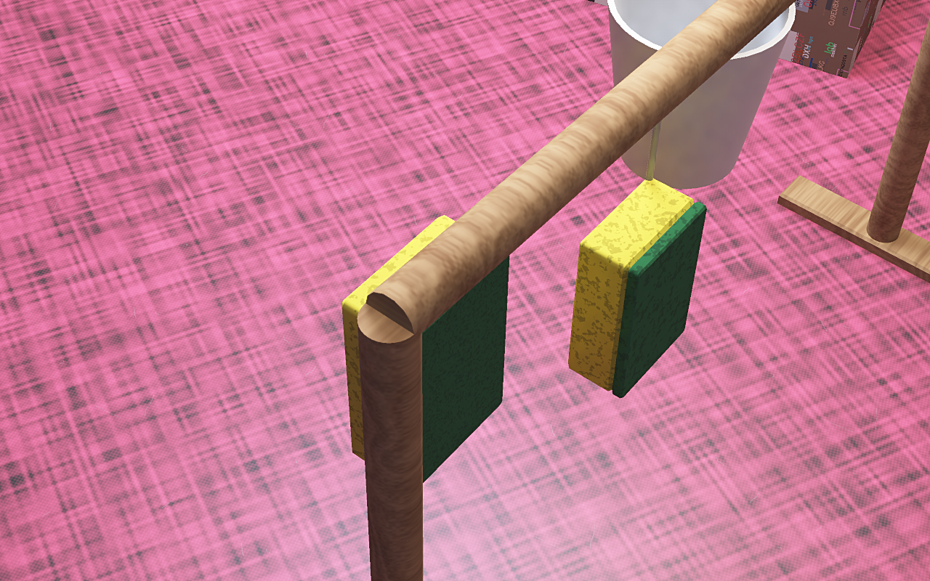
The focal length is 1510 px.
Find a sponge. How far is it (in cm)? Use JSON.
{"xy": [634, 285], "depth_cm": 66.3}
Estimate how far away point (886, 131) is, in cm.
121.7
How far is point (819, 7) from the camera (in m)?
1.226
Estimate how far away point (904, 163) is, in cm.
105.7
